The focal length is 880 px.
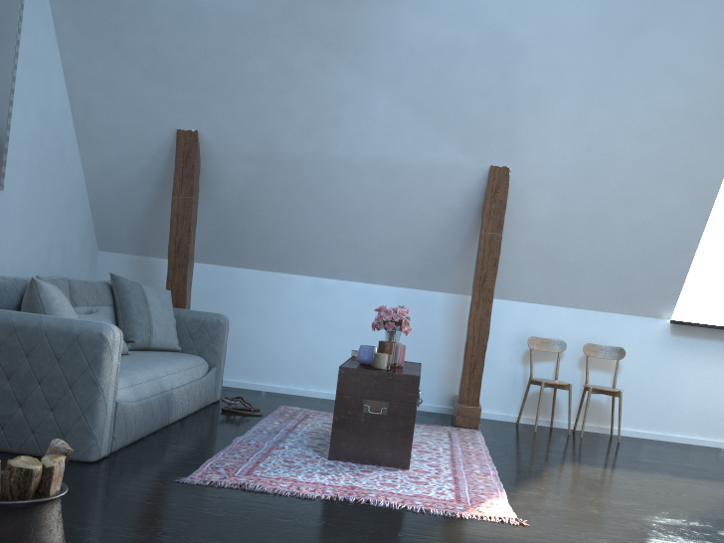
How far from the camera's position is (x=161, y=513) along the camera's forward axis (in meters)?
3.21

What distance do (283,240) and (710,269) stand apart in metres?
18.0

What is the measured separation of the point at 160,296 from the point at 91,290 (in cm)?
55

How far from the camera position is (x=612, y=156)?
6.00 meters

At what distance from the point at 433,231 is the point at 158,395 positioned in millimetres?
2623

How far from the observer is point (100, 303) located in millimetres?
5495

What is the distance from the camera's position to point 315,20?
569 cm

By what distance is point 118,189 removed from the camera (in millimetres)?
6752

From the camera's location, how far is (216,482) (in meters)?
3.75

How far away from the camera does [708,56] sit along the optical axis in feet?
17.9

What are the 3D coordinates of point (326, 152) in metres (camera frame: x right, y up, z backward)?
(-0.25, 0.84, -6.29)

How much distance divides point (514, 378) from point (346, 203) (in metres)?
1.91

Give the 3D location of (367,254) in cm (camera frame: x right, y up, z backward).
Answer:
(4, 13, -681)

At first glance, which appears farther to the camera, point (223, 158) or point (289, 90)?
point (223, 158)

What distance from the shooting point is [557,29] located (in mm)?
5499

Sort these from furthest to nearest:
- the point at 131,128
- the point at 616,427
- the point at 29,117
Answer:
the point at 616,427 → the point at 131,128 → the point at 29,117

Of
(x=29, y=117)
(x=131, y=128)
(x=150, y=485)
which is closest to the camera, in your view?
(x=150, y=485)

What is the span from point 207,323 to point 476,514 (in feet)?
9.48

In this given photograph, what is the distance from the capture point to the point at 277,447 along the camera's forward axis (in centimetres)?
470

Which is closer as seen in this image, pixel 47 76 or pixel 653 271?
pixel 47 76

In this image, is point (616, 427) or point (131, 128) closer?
point (131, 128)

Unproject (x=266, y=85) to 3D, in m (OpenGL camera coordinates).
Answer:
(-0.64, 1.25, -6.03)

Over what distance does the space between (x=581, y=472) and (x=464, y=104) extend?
2515mm
